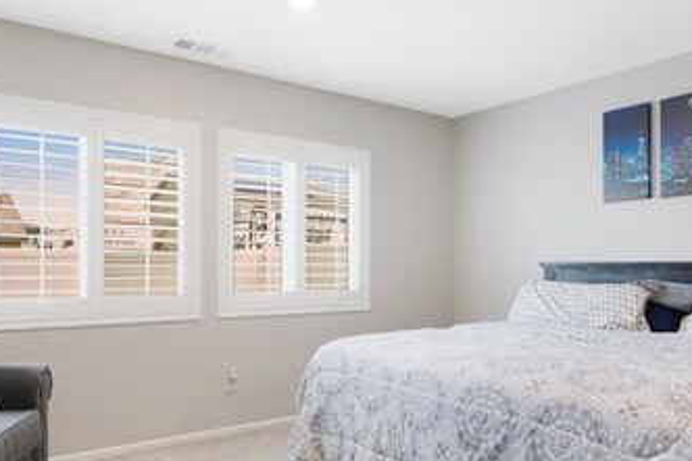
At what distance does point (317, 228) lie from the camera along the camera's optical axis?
4.62 m

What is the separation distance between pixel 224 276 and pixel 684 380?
9.58 feet

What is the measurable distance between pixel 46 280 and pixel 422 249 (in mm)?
2943

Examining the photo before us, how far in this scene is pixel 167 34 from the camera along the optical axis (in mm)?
3571

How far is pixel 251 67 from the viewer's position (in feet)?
13.6

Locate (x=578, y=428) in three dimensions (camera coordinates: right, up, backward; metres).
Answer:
(0.72, -0.61, -1.83)

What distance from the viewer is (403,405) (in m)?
2.48

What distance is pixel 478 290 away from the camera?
5124 mm

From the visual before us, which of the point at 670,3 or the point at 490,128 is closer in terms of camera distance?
the point at 670,3

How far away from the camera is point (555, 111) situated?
14.9 feet

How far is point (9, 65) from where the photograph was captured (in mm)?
3402

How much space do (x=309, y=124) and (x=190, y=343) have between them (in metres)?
1.83

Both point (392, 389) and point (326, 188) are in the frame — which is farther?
point (326, 188)

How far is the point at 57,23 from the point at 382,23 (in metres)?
1.84

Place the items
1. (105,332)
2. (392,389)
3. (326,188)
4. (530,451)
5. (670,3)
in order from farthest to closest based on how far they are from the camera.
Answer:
1. (326,188)
2. (105,332)
3. (670,3)
4. (392,389)
5. (530,451)

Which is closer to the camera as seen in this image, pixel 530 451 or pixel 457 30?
pixel 530 451

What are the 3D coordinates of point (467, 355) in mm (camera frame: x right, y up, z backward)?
(519, -530, -2515)

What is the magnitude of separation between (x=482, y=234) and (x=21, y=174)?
346 cm

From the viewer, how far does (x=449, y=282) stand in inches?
212

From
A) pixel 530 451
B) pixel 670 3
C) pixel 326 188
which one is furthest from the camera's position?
pixel 326 188

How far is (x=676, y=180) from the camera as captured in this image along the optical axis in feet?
12.3

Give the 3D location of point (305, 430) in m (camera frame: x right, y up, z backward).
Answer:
(-0.20, -1.00, -2.97)

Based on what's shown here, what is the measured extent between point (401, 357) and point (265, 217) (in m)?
2.00
